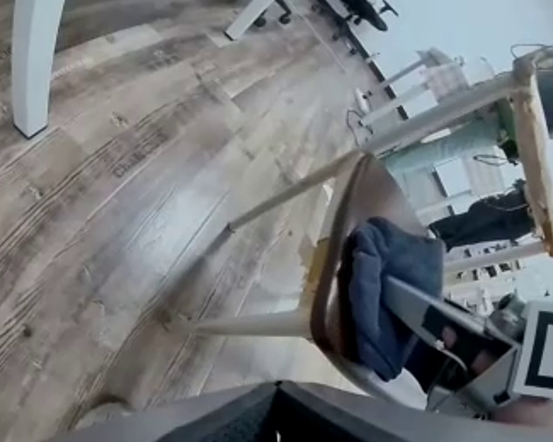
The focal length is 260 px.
Length of the straight line joining the chair at (327, 293) and the point at (172, 386) (millimetres)? No need to be exact.
Best guess: 436mm.
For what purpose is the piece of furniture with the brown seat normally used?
It is normally used for sitting.
What's the camera-distance offset of the point at (269, 60) beyond the point at (427, 291) (millimetres)? No need to be exact.
976mm farther.
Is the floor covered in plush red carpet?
No, it has a wood-plank appearance.
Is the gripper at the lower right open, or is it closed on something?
It appears to be closed on a dark blue cloth.
Depth reading at the chair at (327, 293) (millimetres)? No need to be exact.
I'd estimate 213mm.
